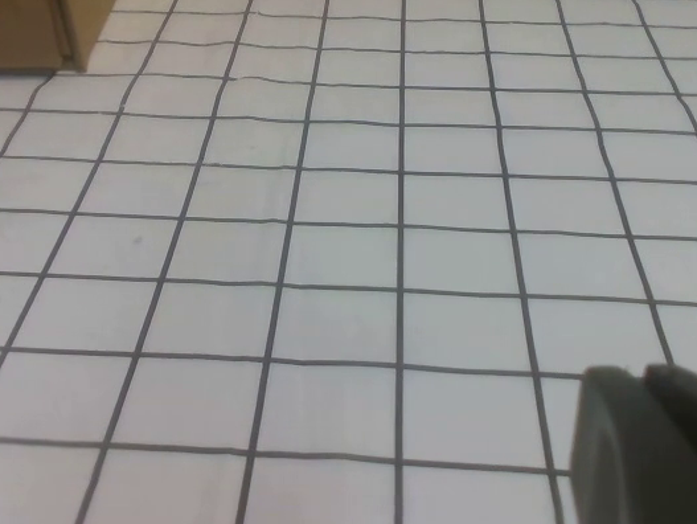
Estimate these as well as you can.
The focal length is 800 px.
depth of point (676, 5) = 50.8 centimetres
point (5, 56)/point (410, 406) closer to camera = point (410, 406)
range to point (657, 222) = 35.1 centimetres
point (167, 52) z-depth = 46.2 centimetres
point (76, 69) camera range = 44.2 centimetres
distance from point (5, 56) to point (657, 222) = 33.9 centimetres
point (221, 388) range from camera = 28.1 centimetres
